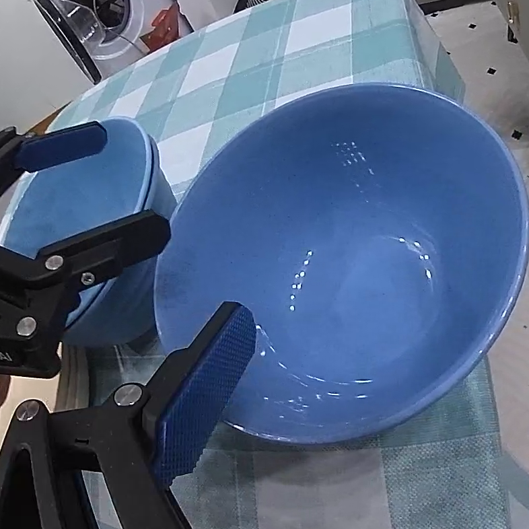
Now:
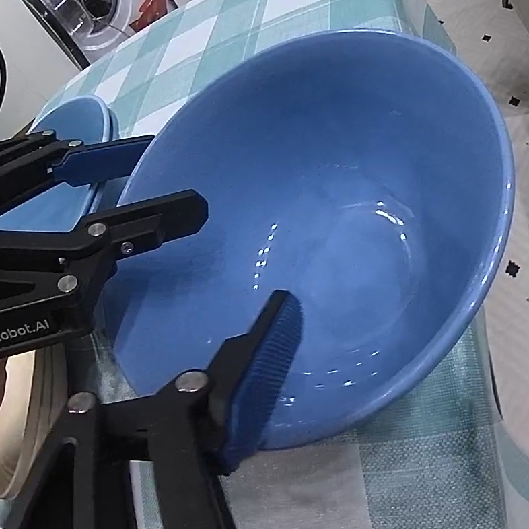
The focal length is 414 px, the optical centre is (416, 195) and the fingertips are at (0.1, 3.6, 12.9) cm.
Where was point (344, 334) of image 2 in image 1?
[368, 353]
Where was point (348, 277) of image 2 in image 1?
[373, 302]
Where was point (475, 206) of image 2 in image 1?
[494, 245]
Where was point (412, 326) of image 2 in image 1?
[434, 348]
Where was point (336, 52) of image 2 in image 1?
[362, 104]
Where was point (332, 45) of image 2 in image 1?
[359, 97]
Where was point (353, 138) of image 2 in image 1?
[378, 181]
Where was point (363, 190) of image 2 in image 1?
[386, 226]
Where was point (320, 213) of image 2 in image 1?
[351, 246]
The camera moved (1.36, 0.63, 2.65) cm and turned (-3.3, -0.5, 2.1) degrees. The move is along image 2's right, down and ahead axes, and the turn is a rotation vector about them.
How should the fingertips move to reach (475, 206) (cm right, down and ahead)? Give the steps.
In image 1: (494, 245)
Lens distortion: small
Corrected for the turn = (494, 245) rotated by (3.3, 0.5, -2.1) degrees = (499, 218)
Shift in x = 499 - 475 = 24 px
Pixels from centre = 499 - 416 = 83 px
Depth = (focal length * move right - pixels from centre * move ahead) / shift = (414 * 1.36 - 83 * 2.65) / 24 = (563.04 - 219.95) / 24 = 343.09 / 24 = 14.3 cm
Right of the camera = (x - centre x) * depth / focal length = (475 - 416) * 14.3 / 414 = 2.0 cm
Down from the camera = (y - centre y) * depth / focal length = (206 - 195) * 14.3 / 414 = 0.4 cm
Offset = (right, down, depth) - fingertips = (2.0, 0.4, 14.3) - (0.1, 3.6, 12.9) = (1.9, -3.2, 1.4) cm
If I closed now, would that point be between the fingertips? no
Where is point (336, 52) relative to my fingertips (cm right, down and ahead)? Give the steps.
In image 1: (362, 104)
Lens distortion: too large to triangulate
Depth: about 16.7 cm
Right of the camera: about -3.4 cm
Down from the camera: about -6.1 cm
Offset = (right, down, depth) - fingertips = (-3.4, -6.1, 16.7) - (0.1, 3.6, 12.9) = (-3.5, -9.7, 3.8) cm
If I closed now, would that point be between the fingertips? no
